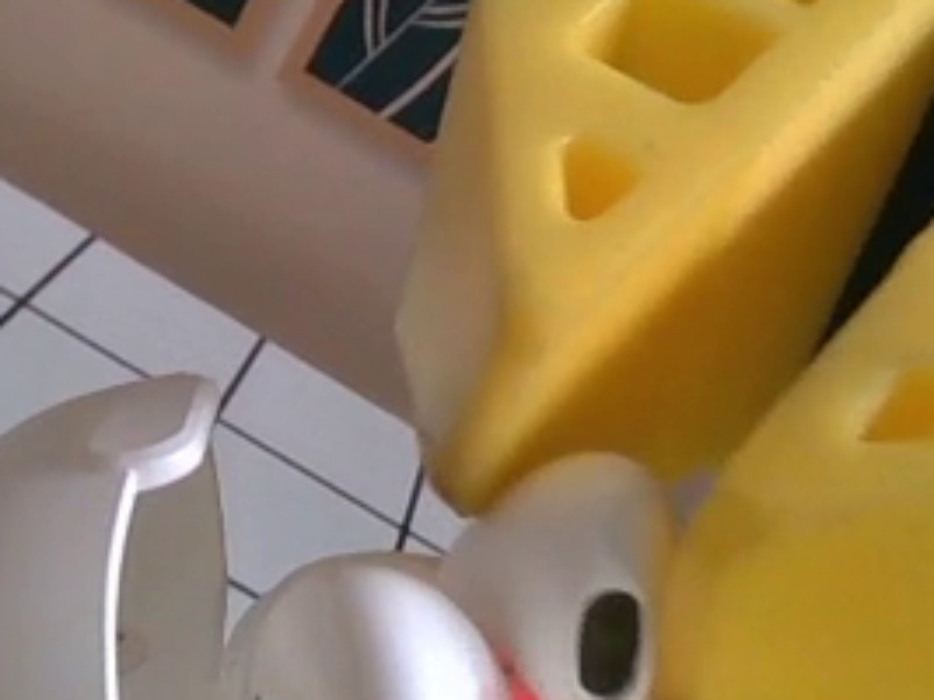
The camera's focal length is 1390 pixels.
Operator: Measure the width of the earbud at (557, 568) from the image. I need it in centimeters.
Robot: 1.1
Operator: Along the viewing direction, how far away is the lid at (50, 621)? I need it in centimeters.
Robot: 6.6
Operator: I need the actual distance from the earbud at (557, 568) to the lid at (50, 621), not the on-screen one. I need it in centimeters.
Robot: 2.6
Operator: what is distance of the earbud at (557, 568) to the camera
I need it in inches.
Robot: 2.8
